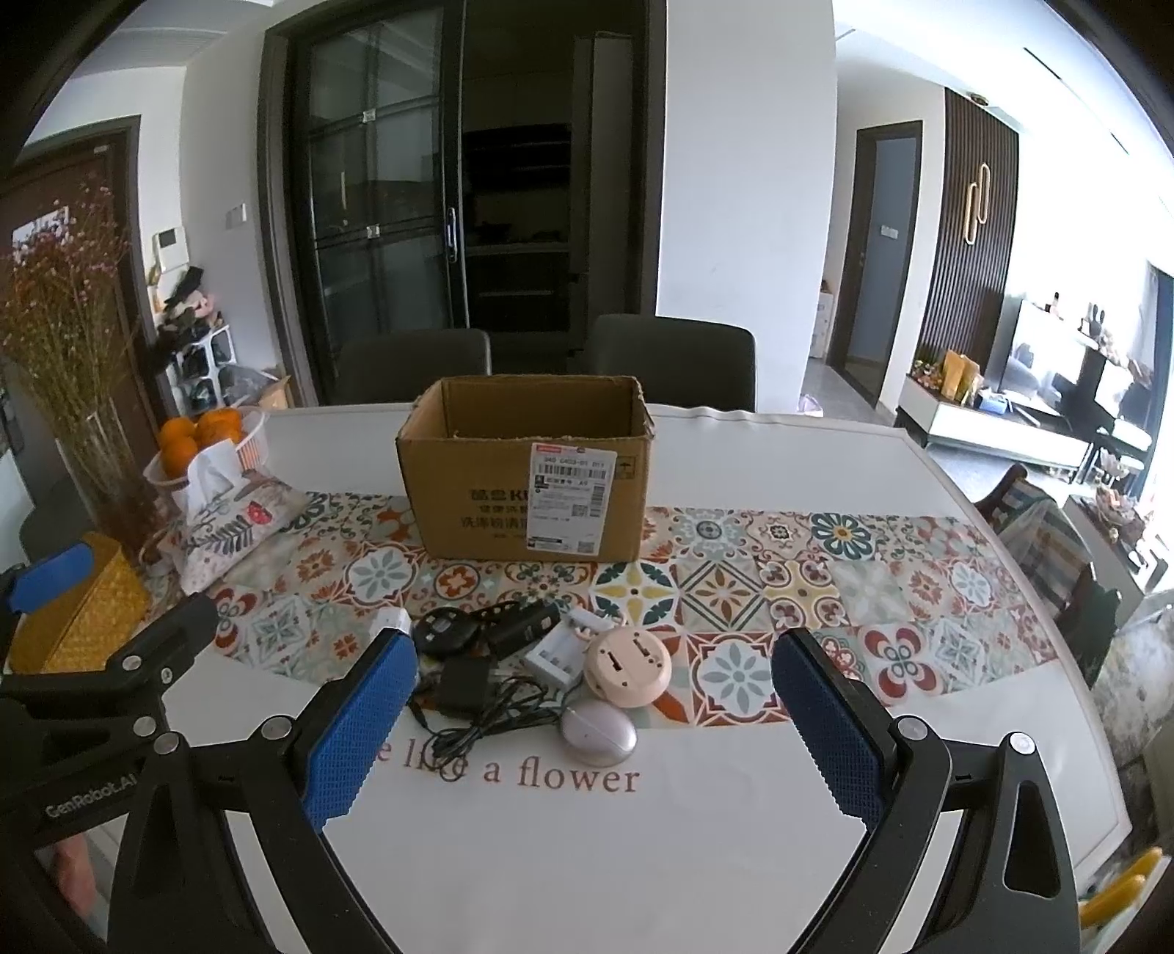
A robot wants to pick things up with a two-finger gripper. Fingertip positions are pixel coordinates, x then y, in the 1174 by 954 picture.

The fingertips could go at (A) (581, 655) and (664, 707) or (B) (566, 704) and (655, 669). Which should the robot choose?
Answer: A

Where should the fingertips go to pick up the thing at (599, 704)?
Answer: [[579, 656], [647, 717]]

